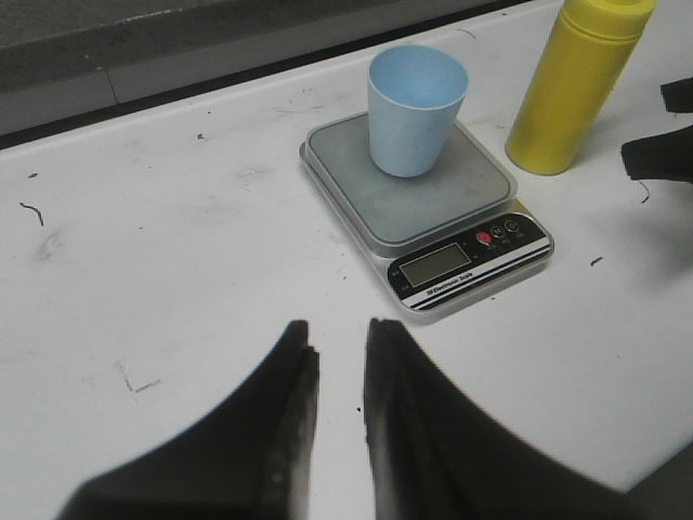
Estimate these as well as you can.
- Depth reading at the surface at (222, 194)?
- It's roughly 46.9 cm from the lens.
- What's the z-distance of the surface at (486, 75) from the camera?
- Approximately 60.3 cm.
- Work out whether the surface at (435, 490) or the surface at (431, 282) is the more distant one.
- the surface at (431, 282)
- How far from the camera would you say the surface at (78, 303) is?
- It's about 39.5 cm away.
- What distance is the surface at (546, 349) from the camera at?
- 39.5 cm.
